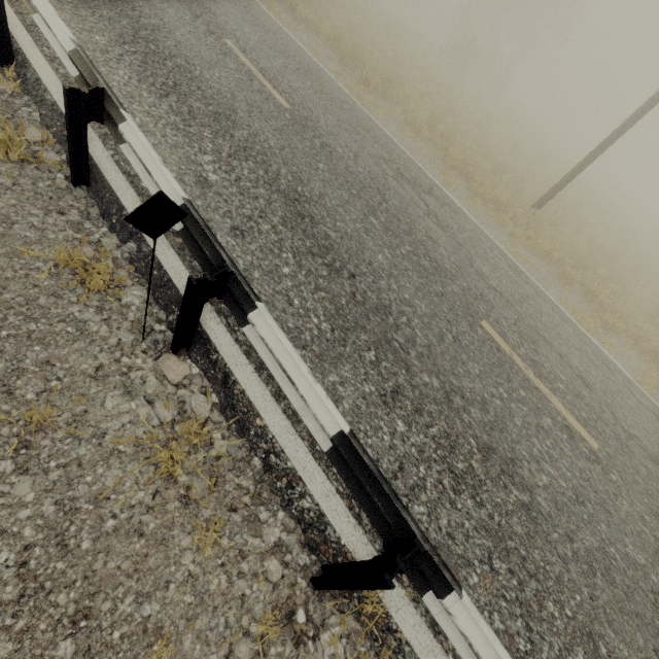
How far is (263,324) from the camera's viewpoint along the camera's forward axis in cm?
221

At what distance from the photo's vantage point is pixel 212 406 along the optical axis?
260 cm

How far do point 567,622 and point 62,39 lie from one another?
675 centimetres

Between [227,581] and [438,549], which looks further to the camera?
[438,549]

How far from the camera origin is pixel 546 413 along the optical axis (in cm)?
434

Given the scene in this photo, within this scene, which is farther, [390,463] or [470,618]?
[390,463]

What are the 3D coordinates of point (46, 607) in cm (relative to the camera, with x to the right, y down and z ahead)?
(-144, 141, 167)

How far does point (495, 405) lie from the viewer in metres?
3.94

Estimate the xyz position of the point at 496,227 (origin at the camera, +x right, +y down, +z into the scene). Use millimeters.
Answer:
(4598, -2815, 9055)

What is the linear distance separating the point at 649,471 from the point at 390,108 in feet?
37.0

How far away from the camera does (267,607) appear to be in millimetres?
2084

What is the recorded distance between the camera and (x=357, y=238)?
15.2 feet

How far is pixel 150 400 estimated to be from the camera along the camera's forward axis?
245cm

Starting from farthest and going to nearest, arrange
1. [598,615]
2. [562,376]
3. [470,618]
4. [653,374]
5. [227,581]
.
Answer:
[653,374]
[562,376]
[598,615]
[227,581]
[470,618]

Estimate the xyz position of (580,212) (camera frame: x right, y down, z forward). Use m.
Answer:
(11.87, -5.53, 15.60)

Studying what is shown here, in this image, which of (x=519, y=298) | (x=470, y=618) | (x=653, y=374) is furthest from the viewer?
(x=653, y=374)

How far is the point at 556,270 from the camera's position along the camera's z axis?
9406 millimetres

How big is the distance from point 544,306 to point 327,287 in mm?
5271

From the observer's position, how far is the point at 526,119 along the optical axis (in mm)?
34219

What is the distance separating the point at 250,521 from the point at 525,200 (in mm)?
12742

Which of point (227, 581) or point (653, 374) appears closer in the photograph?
point (227, 581)

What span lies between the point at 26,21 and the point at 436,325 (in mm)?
6394

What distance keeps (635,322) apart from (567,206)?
7.41 m
